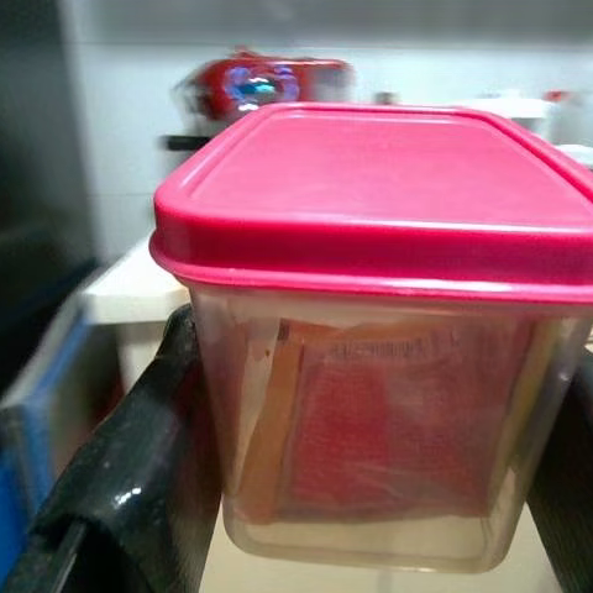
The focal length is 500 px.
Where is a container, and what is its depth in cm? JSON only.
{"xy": [399, 272], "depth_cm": 5.6}
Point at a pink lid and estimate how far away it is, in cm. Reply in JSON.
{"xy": [341, 198], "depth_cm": 6.1}
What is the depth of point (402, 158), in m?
0.082
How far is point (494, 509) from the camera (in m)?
0.079
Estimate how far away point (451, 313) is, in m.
0.059
